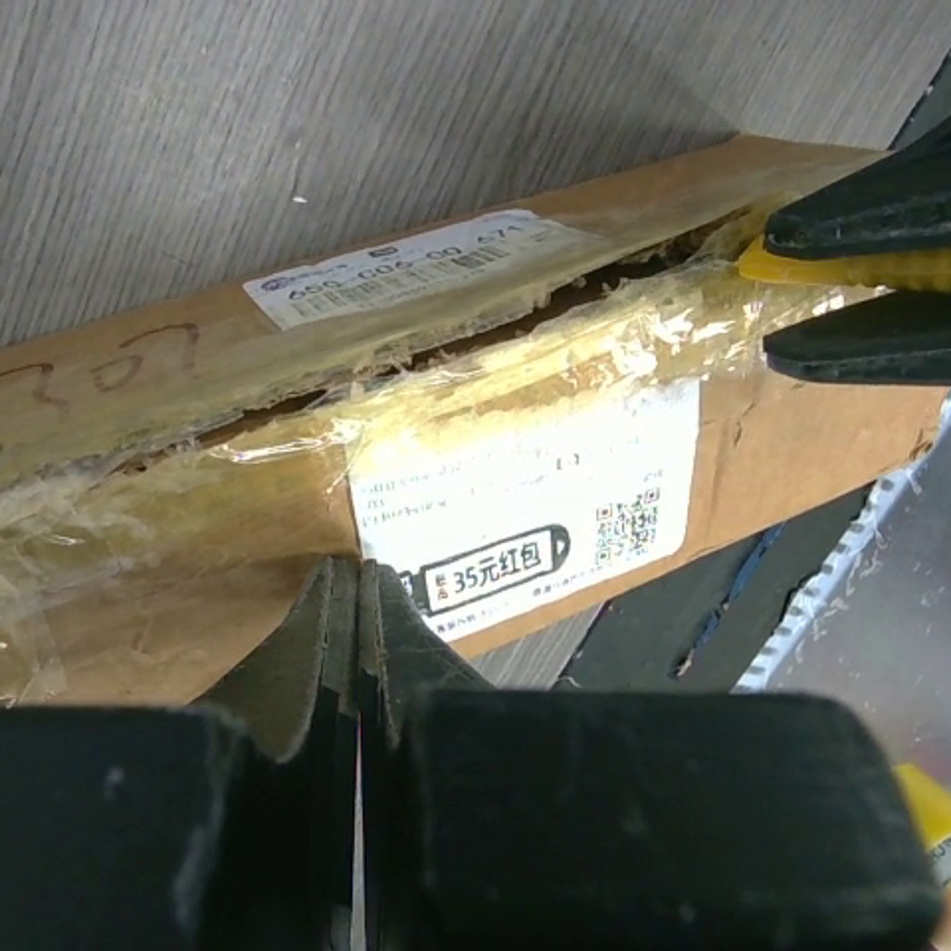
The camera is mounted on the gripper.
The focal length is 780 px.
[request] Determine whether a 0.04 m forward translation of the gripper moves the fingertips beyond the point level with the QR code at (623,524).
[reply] yes
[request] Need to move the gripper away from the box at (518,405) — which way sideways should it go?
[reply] left
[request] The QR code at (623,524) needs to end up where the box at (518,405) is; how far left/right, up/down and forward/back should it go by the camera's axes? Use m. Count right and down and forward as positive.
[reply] (-0.027, -0.023, -0.024)
